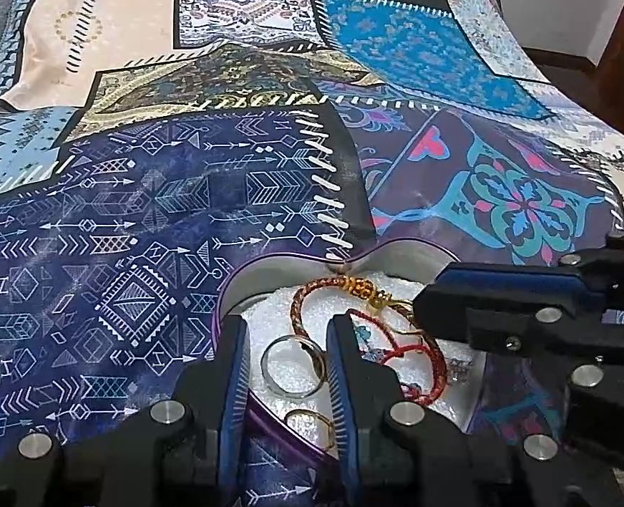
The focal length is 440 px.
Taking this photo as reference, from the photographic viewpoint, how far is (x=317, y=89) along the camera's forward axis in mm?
264

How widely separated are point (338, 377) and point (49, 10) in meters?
0.468

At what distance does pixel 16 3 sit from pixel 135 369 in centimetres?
44.2

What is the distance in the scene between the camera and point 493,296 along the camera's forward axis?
0.119 meters

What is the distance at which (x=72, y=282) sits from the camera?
161 millimetres

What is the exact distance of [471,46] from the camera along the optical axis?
53.6cm

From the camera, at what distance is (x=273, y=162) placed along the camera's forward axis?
20.5 cm

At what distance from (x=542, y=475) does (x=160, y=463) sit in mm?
65

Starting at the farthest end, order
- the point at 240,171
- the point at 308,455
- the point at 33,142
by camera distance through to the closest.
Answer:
the point at 33,142 → the point at 240,171 → the point at 308,455

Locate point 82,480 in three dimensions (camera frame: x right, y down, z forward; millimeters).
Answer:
(-39, 40, 62)

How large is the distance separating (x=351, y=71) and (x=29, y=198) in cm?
25.9

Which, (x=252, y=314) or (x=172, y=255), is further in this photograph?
(x=172, y=255)

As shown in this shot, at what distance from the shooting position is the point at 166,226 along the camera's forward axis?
185 mm

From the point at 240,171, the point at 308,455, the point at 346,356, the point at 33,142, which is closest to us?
the point at 346,356

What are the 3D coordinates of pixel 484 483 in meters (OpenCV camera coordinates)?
(0.031, 0.041, 0.066)

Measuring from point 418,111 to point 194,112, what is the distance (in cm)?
13.7

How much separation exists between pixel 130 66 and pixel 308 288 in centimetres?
31.6

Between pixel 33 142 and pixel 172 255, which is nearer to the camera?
pixel 172 255

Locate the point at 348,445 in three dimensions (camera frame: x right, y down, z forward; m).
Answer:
(0.007, 0.036, 0.077)

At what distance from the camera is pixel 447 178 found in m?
0.222

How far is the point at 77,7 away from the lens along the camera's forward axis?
37.1cm

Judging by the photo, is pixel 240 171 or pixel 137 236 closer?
pixel 137 236

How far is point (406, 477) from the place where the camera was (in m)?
0.069
